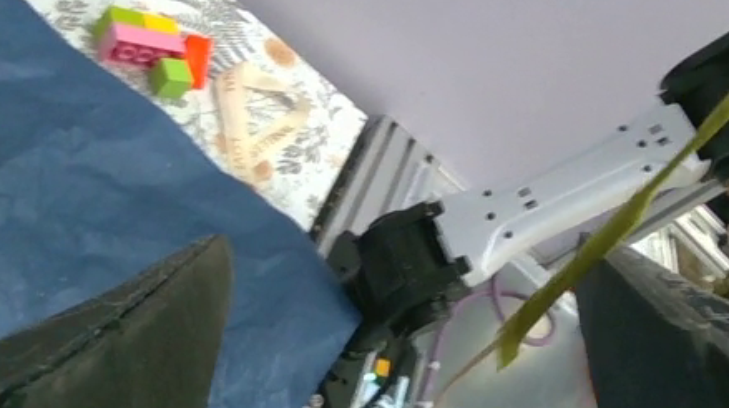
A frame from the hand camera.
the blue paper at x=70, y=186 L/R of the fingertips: left
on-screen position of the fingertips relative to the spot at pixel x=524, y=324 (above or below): above
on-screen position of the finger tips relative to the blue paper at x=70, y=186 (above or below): below
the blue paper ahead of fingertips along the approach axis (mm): 231
